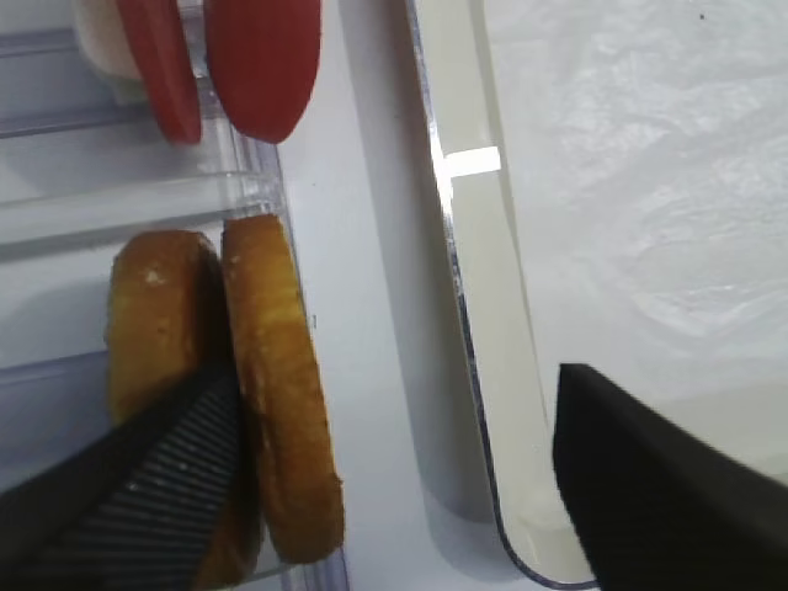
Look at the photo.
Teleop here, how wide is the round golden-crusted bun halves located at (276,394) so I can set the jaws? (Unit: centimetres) 1.6 centimetres
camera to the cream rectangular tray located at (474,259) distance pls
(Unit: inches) 9.3 inches
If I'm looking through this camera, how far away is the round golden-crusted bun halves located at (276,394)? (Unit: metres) 0.124 metres
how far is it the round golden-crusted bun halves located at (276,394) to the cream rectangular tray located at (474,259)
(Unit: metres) 0.128 metres
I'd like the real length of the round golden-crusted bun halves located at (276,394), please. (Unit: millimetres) 82 millimetres
